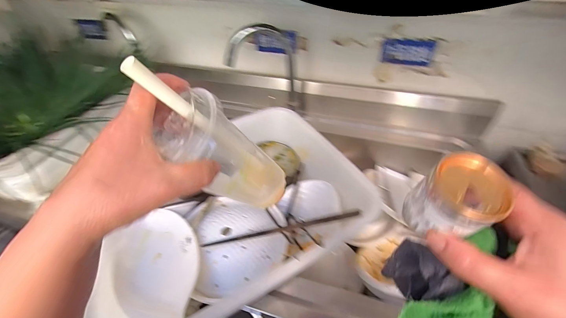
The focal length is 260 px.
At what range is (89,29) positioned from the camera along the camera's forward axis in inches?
42.42

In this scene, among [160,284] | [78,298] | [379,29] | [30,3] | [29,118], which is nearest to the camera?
[78,298]

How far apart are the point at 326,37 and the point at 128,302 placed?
0.82m

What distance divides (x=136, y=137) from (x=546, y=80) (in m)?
1.00

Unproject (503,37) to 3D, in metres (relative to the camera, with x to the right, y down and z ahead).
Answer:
(0.609, -0.335, 0.711)

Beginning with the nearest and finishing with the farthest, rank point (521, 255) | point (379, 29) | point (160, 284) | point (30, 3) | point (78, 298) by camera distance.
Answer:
point (521, 255)
point (78, 298)
point (160, 284)
point (379, 29)
point (30, 3)

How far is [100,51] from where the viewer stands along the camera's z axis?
0.92m

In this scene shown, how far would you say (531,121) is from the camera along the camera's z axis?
749 millimetres

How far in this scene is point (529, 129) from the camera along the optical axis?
75.9 cm

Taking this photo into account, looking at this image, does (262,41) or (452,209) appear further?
(262,41)

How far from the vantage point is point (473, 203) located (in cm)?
17.3

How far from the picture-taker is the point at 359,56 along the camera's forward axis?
2.622 ft

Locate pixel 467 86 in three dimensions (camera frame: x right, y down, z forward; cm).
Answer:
(57.7, -22.8, 80.4)

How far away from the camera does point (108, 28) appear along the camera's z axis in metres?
0.93

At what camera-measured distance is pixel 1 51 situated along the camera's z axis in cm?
88.3

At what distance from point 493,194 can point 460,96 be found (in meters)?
0.81

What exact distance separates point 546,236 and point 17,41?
144.1 cm

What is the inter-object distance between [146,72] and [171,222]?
44.7cm

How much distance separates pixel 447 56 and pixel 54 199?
0.91m

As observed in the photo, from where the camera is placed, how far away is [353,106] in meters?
1.00

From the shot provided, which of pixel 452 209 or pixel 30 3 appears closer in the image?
pixel 452 209

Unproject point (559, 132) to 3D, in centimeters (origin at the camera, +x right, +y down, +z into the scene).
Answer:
(78.4, -7.4, 72.8)

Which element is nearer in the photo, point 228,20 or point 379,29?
point 379,29
